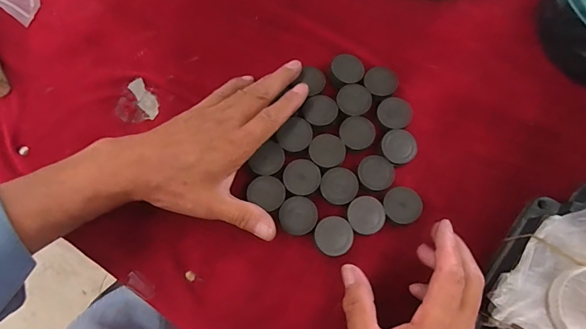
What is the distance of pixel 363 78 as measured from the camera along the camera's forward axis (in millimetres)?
376

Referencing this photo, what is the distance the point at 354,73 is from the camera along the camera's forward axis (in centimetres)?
37.8

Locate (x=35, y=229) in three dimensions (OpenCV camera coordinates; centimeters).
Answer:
(-18.3, 4.6, 27.2)

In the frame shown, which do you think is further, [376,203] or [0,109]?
[0,109]

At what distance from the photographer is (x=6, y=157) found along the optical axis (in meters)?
0.356

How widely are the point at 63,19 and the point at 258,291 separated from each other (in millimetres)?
342

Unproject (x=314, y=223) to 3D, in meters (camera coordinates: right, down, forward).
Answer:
(0.018, 0.051, 0.327)

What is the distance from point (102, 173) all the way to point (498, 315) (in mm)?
319

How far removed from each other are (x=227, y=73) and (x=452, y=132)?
9.02 inches

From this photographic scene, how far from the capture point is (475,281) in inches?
10.99

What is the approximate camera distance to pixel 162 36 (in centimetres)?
40.3

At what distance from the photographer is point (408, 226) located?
0.332 meters

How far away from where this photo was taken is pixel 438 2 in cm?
41.8

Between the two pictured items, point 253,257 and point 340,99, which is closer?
point 253,257

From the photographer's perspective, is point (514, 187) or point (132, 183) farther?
point (514, 187)

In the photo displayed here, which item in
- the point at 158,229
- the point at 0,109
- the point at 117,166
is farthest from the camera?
the point at 0,109

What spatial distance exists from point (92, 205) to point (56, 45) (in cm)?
20.9

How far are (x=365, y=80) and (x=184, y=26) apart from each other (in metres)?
0.199

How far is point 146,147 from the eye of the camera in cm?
31.0

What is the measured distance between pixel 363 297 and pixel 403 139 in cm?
14.6

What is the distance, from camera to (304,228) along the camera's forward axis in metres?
0.327

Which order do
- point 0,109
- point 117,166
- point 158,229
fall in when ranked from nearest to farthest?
point 117,166, point 158,229, point 0,109

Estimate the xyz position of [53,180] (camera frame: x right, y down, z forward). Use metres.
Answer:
(-0.177, 0.012, 0.284)
